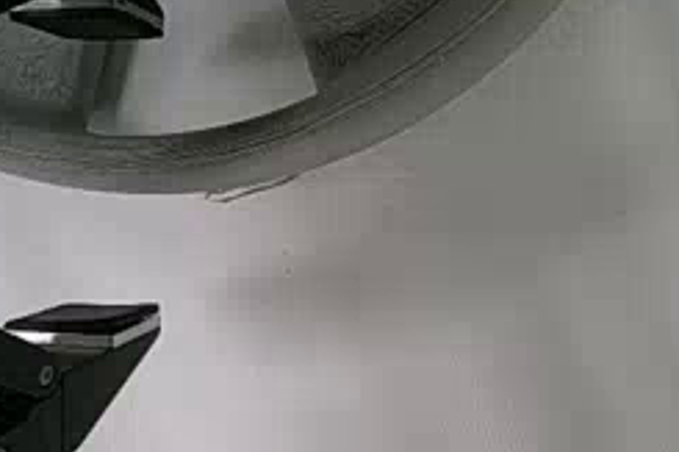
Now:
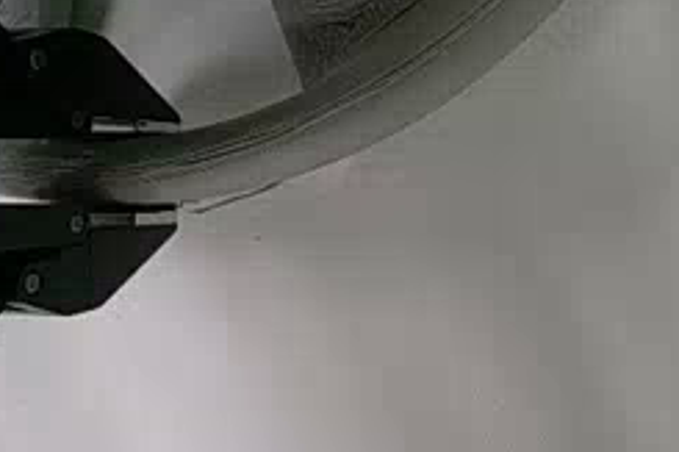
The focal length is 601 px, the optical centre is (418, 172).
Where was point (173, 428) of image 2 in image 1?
[200, 436]
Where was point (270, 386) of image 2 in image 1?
[292, 401]
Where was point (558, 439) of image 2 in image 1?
out of view
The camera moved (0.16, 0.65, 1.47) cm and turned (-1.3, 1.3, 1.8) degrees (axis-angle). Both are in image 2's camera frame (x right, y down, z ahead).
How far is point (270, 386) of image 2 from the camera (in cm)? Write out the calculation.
Same point in image 1: (292, 401)
Lens distortion: small
With the camera's turn undone = (292, 401) rotated by (1.3, -1.3, -1.8) degrees = (286, 391)
Parallax in x = 286 - 270 = 16 px
Pixels from centre = 286 - 418 = -132 px
Depth = (focal length * move right - pixels from centre * move ahead) / parallax = (601 * 0.16 - (-132) * 1.47) / 16 = (96.16 - (-194.04)) / 16 = 290.2 / 16 = 18.1 cm
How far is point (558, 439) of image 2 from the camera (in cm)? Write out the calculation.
Same point in image 1: out of view, so can't triangulate
Depth by eye ≈ 17.0 cm
